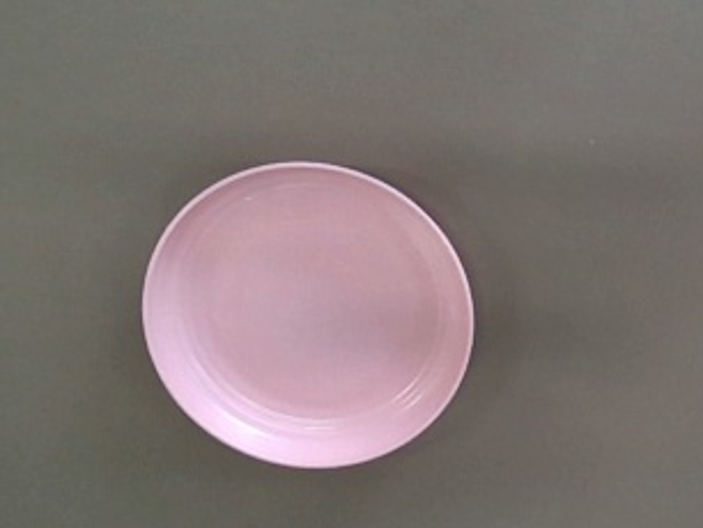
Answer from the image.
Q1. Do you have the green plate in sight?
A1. nope

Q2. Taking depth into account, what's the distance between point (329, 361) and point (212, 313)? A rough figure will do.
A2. ~3 inches

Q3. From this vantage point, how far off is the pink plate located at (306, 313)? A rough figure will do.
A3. Close to 22 inches.

